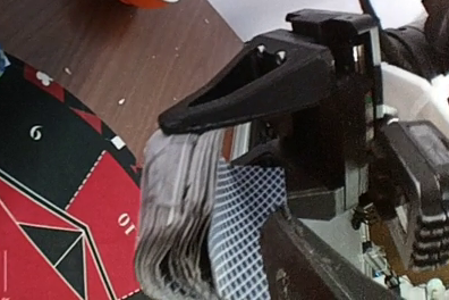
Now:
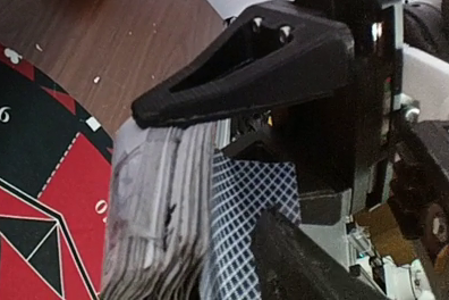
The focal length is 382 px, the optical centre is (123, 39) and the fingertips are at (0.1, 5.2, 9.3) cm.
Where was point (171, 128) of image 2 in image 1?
[190, 134]
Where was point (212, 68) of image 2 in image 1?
[224, 87]
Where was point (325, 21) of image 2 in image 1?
[312, 45]
